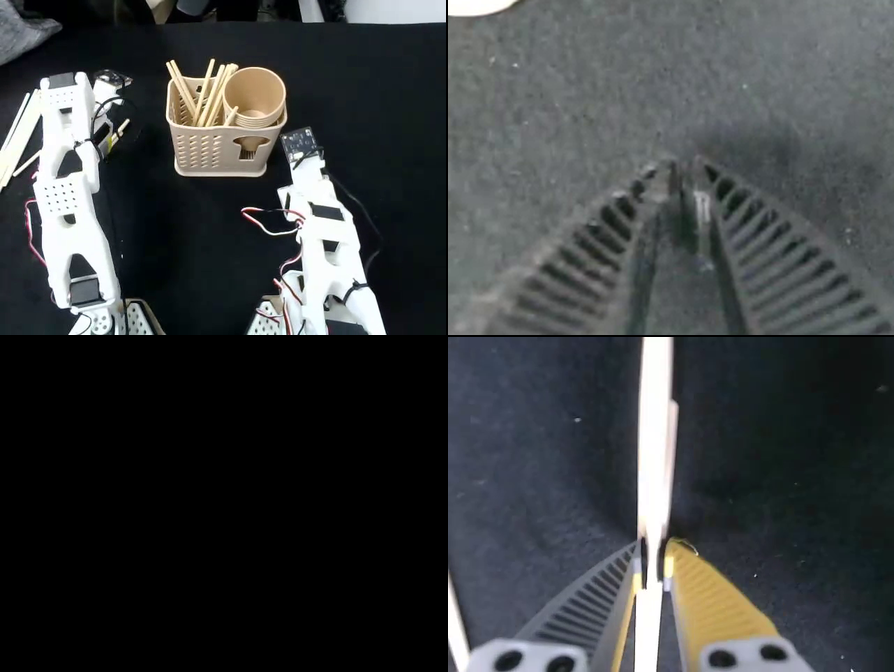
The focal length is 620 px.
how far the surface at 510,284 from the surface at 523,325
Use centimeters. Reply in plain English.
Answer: roughly 0.8 cm
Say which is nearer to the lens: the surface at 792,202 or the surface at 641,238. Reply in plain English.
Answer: That's the surface at 641,238.
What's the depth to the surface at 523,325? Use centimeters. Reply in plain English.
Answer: That's 9.2 cm.
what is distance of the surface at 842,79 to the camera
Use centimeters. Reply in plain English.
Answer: 14.3 cm from the camera.
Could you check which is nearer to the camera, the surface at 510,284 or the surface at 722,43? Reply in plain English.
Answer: The surface at 510,284 sits closer.
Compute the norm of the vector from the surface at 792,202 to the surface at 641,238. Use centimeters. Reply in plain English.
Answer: ~4.7 cm
